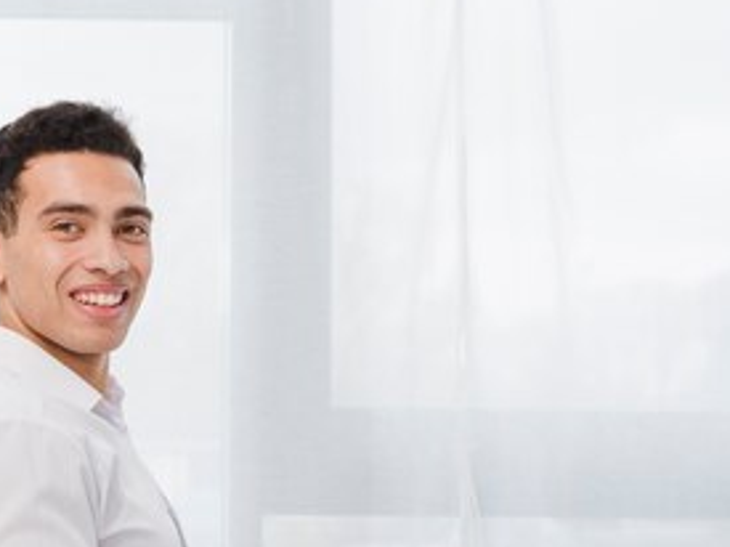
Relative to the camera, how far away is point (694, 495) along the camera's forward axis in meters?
2.75

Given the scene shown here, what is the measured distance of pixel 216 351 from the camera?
2.65 metres

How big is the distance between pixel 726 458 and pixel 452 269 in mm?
526

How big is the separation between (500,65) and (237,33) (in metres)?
0.41

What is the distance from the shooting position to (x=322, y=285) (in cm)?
266

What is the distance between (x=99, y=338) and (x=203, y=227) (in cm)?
102

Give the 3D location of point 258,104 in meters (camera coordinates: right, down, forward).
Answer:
(-0.16, -0.26, 2.68)

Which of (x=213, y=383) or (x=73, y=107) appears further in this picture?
(x=213, y=383)

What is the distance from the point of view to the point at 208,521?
2633mm

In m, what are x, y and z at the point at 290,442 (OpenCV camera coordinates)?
(-0.11, 0.26, 2.64)

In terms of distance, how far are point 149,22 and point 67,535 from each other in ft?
4.64

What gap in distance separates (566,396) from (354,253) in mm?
398

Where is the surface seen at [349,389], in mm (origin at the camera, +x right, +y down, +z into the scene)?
(-24, 176, 2650)

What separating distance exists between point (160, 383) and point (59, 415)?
3.57 ft

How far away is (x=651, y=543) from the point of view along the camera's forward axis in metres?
2.74

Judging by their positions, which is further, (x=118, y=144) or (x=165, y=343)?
(x=165, y=343)

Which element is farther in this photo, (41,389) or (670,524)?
(670,524)

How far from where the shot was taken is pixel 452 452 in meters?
2.67

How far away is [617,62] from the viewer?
9.17 ft

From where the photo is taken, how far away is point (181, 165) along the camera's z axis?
267cm

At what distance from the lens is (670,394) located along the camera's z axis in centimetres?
276
